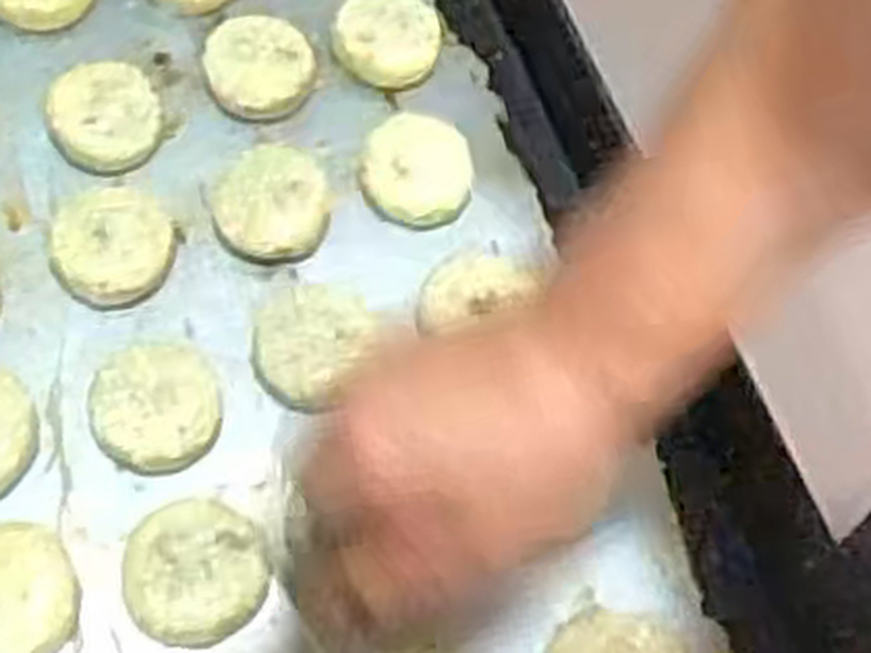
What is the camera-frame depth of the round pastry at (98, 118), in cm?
67.9
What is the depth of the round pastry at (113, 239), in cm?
64.2
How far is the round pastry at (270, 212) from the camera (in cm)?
66.3
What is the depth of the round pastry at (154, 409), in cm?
60.8
